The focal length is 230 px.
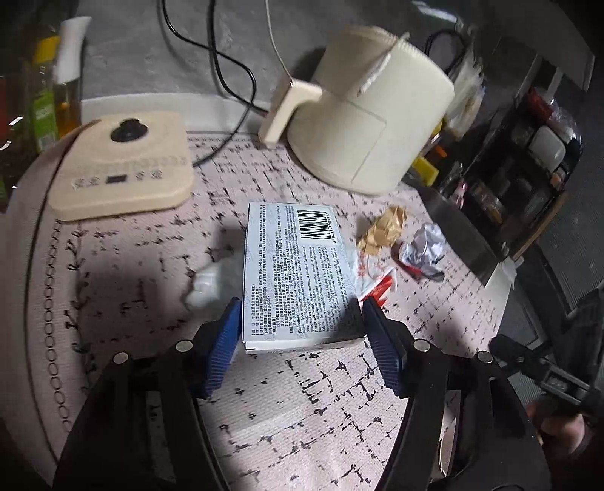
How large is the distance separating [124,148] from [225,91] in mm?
229

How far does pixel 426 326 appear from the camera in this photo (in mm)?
243

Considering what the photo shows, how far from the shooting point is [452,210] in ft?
2.132

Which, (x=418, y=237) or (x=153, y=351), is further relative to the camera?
(x=418, y=237)

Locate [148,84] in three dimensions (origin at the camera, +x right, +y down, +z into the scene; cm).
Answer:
(-25.6, -26.4, 25.7)

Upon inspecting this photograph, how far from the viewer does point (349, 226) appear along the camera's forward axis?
0.311 meters

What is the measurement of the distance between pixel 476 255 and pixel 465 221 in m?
0.167

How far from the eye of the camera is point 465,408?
0.166 feet

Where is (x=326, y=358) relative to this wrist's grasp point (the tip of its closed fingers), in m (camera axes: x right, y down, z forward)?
(0.020, 0.062, 0.044)

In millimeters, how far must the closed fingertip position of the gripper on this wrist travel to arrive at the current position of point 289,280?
15

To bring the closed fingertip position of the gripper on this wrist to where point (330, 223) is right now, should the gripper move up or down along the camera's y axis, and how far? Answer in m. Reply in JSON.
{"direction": "up", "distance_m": 0.048}

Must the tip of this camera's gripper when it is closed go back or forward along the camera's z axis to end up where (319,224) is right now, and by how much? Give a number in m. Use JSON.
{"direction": "forward", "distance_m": 0.037}

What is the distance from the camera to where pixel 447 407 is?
0.561ft

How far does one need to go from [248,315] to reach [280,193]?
209 millimetres

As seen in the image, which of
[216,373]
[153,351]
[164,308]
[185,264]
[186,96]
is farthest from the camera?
[186,96]

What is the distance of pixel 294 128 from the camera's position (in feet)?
1.203

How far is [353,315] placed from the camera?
0.122 meters

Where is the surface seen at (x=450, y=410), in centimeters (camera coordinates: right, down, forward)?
(16.7, 19.0, 16.9)

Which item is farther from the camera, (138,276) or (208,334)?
(138,276)

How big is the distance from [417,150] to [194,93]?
15.79 inches

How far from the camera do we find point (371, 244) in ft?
0.948

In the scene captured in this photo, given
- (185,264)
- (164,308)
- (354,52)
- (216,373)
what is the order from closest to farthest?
(216,373) → (164,308) → (185,264) → (354,52)

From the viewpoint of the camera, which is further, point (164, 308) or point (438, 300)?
point (438, 300)

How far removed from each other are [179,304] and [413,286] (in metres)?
0.276

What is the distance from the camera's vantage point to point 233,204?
0.829ft

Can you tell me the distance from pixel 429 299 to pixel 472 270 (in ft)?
0.793

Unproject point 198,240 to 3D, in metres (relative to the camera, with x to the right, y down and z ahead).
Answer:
(-0.097, -0.002, 0.203)
